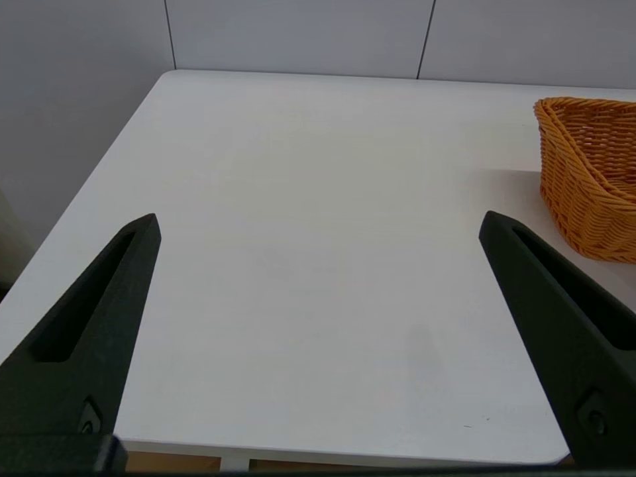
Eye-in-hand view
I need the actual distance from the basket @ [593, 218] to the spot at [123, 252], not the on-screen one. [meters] 0.400 meters
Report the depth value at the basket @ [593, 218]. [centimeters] 38.0 centimeters
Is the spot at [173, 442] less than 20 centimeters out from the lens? No
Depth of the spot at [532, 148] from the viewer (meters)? 0.572 meters
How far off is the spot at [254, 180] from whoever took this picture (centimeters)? 47.5 centimeters
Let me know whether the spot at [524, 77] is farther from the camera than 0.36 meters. Yes
